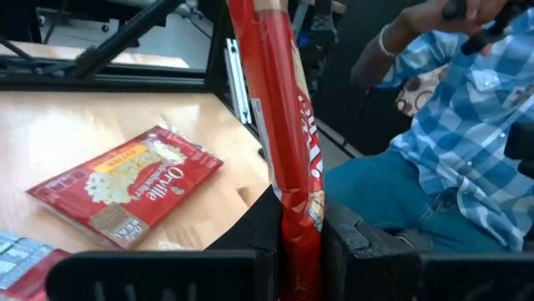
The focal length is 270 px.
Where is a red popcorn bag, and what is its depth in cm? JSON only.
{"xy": [115, 195], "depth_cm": 24.3}
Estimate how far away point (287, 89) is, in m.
0.074
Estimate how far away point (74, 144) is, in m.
0.303
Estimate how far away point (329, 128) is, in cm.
260.4
